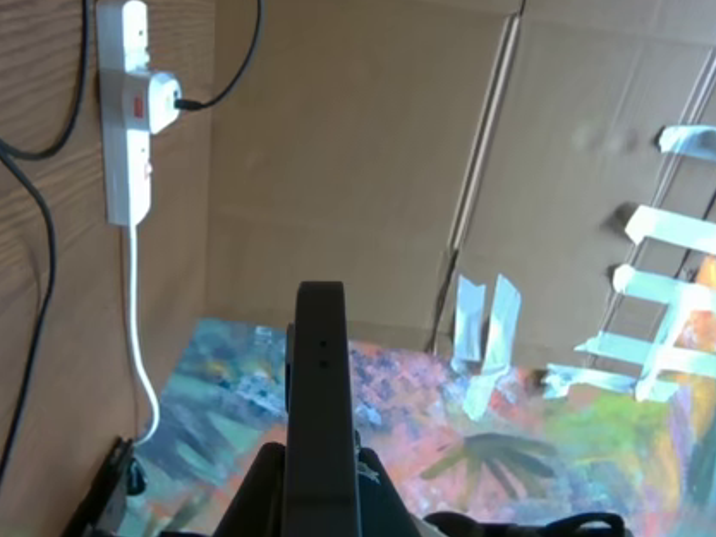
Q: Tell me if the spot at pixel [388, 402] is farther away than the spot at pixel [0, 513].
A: Yes.
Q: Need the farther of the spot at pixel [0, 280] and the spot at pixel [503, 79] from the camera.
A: The spot at pixel [503, 79].
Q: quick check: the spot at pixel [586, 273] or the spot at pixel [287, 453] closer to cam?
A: The spot at pixel [287, 453].
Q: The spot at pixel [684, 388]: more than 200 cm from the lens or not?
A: No.
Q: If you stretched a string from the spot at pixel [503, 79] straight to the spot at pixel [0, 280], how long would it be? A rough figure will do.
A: 75 cm.
